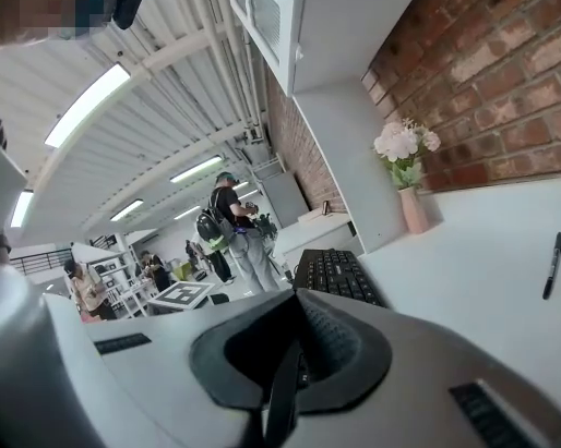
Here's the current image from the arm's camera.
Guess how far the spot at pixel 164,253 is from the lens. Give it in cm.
463.5
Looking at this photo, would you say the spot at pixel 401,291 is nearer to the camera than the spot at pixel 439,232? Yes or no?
Yes.
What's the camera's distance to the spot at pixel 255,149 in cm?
381.9
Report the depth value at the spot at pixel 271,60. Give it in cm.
36.1
